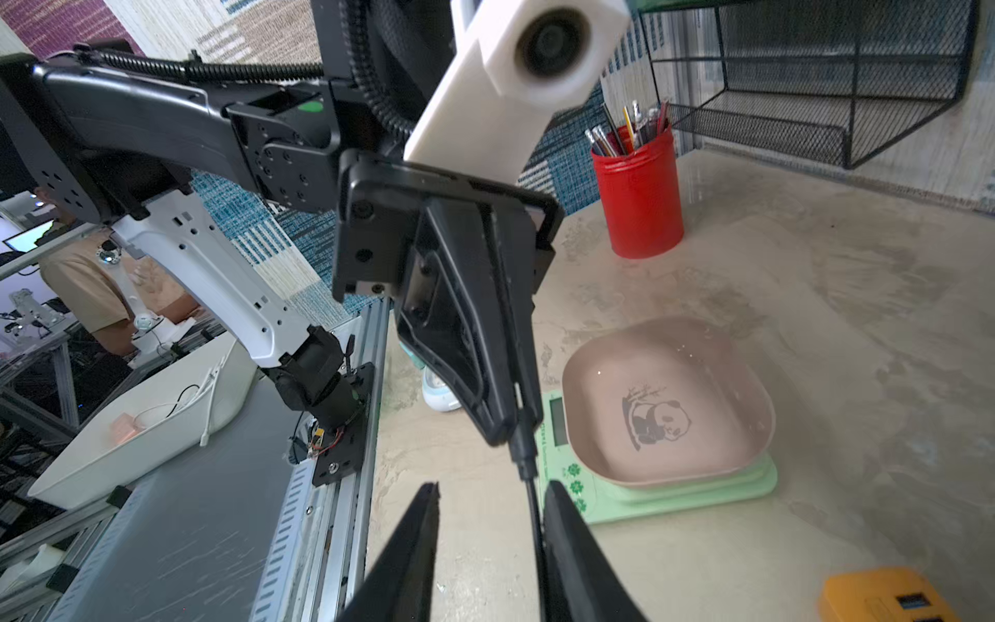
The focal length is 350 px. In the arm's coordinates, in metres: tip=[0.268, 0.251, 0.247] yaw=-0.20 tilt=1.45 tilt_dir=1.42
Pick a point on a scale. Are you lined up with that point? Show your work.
Scale: pixel (606, 502)
Going straight down, the gripper lands: below the image
Offset right in the image: about 0.015 m
Offset up in the image: about 0.116 m
Image right, in the arm's axes = (cos(yaw), sin(yaw)) = (cos(-0.20), sin(-0.20)) = (0.980, -0.199)
Image up, in the arm's axes = (-sin(yaw), cos(yaw)) = (0.199, 0.980)
Move = offset right * image right + offset up * image up = 0.015 * (0.980, -0.199) + 0.116 * (0.199, 0.980) = (0.038, 0.111) m
Target = tip + move = (0.268, 0.251) + (0.038, 0.111) = (0.306, 0.362) m
Length of the move = sqrt(0.038^2 + 0.111^2) = 0.117 m
Lined up (within 0.02 m)? 0.117 >= 0.02, so no
